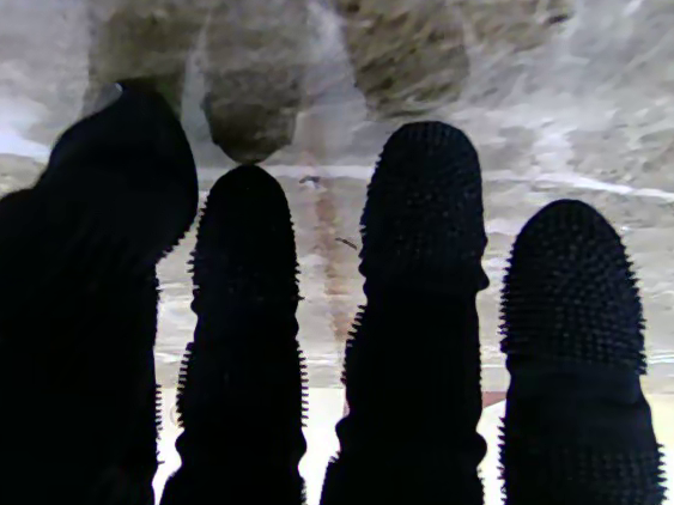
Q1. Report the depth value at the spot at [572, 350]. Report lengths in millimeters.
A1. roughly 107 mm

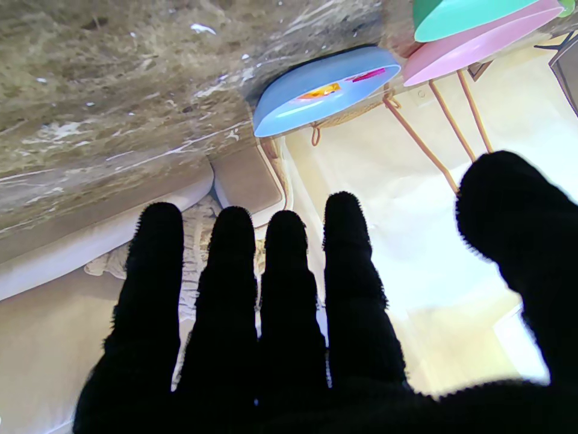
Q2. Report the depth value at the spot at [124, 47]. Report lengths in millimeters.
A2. roughly 143 mm

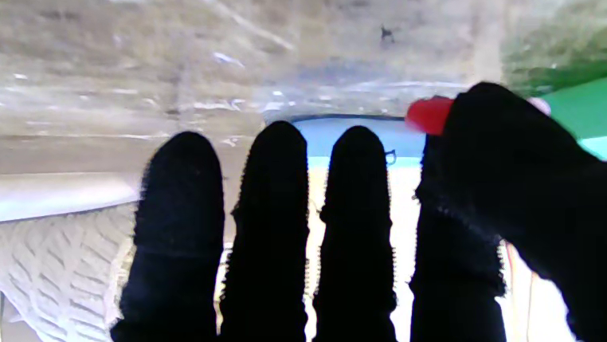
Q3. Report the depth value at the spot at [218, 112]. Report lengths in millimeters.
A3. roughly 224 mm

